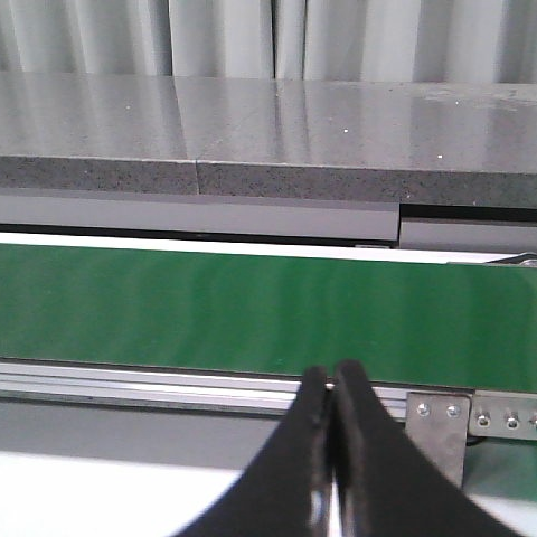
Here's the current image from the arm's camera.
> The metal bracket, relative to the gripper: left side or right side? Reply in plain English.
Right, that's it.
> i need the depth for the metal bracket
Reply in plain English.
Estimated at 11.9 inches.
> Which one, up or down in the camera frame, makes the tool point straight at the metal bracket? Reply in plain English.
The answer is down.
